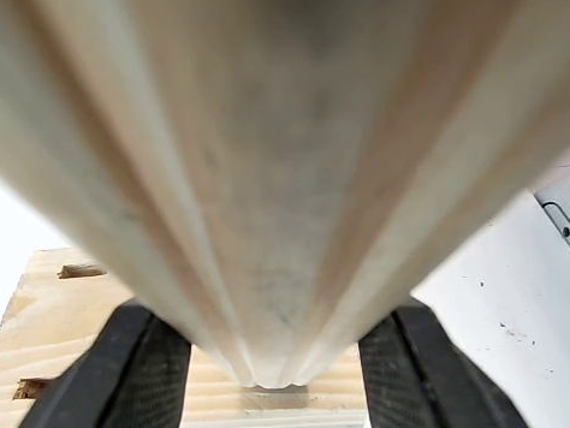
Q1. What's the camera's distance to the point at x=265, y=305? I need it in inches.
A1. Roughly 2.5 in.

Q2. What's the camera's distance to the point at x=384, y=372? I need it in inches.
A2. Roughly 2.8 in.

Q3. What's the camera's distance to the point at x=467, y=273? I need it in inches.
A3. Roughly 10.0 in.

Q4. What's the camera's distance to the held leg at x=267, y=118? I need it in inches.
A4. Roughly 1.5 in.

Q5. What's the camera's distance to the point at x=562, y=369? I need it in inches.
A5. Roughly 8.1 in.

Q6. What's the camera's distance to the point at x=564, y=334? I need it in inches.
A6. Roughly 8.6 in.

